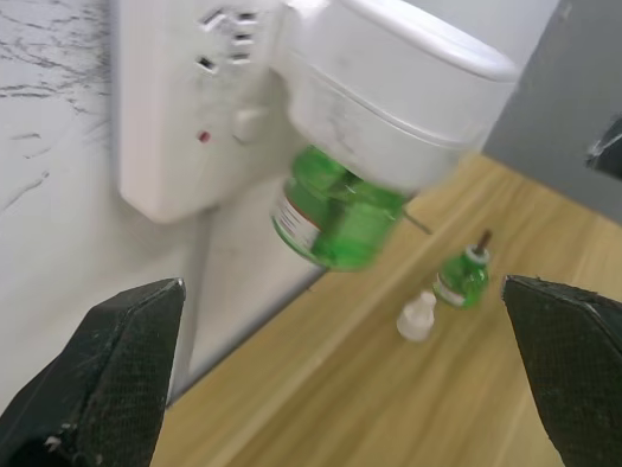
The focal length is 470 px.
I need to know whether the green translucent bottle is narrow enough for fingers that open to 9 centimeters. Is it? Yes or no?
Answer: Yes
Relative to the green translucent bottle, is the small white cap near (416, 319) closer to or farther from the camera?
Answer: Farther
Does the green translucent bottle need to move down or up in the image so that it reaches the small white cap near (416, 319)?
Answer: Down
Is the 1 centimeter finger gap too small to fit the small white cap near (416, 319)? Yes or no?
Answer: Yes
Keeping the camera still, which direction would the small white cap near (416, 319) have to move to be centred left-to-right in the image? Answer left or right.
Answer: Left
